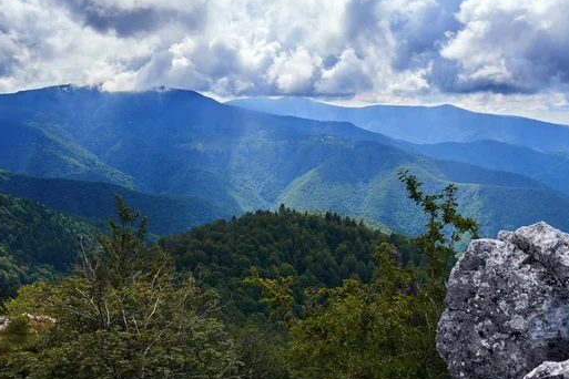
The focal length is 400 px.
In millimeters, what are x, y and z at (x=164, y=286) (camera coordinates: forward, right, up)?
(23659, -6993, -5691)

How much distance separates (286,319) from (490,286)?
28.2 feet

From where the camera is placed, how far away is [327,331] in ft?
48.3

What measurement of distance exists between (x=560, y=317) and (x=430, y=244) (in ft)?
15.8

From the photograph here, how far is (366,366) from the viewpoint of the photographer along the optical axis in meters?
12.7

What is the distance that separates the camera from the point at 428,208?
14254mm

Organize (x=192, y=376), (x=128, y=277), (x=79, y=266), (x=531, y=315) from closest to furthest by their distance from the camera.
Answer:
(x=531, y=315)
(x=192, y=376)
(x=79, y=266)
(x=128, y=277)

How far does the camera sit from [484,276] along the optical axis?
37.2 ft

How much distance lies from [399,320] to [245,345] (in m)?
12.1

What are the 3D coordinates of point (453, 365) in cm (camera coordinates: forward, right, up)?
(1094, 459, -479)

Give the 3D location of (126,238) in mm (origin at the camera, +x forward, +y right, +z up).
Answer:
(33125, -12862, -4063)

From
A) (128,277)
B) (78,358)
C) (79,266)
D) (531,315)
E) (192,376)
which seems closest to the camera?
(531,315)

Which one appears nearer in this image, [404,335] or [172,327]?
[404,335]

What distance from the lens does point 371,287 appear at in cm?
1640

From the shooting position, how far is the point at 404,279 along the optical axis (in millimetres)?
15008

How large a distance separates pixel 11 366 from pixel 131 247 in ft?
60.8

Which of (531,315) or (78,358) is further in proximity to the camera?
(78,358)

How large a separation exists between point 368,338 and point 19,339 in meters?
14.7

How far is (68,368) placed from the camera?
1213cm

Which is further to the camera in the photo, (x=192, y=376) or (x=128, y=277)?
(x=128, y=277)

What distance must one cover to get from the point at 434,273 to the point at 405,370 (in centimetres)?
362

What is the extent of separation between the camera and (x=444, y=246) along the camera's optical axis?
1463 centimetres

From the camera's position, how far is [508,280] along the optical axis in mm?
10853
